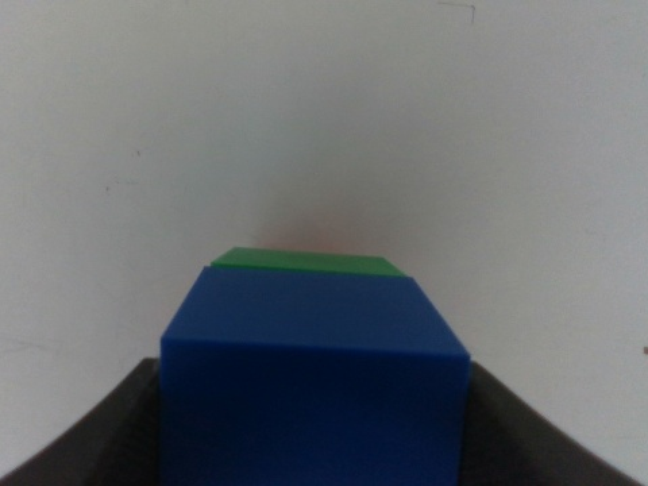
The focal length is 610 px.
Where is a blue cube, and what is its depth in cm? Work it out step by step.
Pixel: (316, 363)
Edges: (159, 376), (467, 376)
Apparent span = 467 - 159 = 308 px
Actual span ≈ 5.3 cm
Depth = focal length · actual span / apparent span = 610 · 5.3 / 308 = 10.5 cm
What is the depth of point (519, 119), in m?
0.24
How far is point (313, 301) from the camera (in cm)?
13.4
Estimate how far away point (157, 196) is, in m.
0.25
